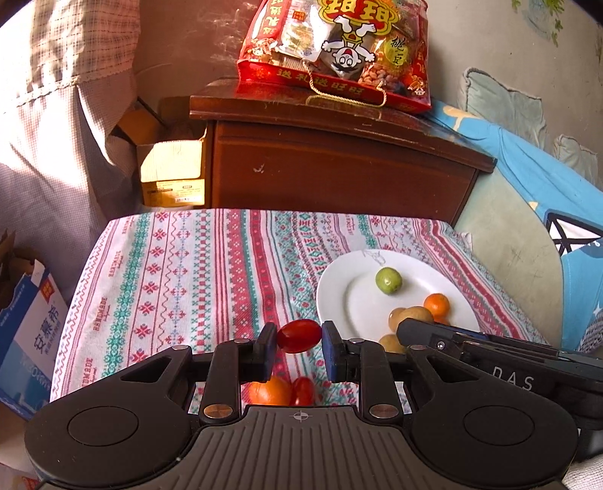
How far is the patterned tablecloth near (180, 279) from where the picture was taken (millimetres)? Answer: 285
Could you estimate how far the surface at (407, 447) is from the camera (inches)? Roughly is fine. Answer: 2
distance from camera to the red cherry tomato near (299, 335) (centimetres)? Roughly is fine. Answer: 14
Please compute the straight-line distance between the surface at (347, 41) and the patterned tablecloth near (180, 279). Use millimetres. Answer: 494
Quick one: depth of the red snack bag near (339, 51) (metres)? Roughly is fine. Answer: 0.44
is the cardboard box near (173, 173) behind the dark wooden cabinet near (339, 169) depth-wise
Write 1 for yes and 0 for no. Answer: 1
